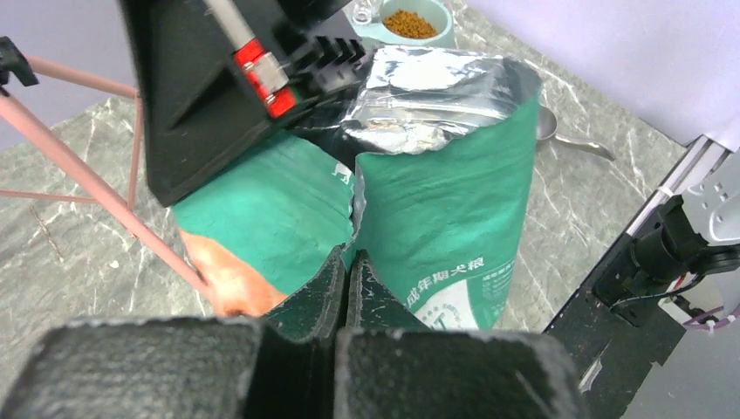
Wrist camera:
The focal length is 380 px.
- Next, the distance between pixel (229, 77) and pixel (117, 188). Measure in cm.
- 51.6cm.
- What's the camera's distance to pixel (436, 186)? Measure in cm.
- 14.7cm.
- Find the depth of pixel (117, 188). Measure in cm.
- 53.0cm.
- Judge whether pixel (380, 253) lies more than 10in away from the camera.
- No.
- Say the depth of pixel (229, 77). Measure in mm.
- 120mm.
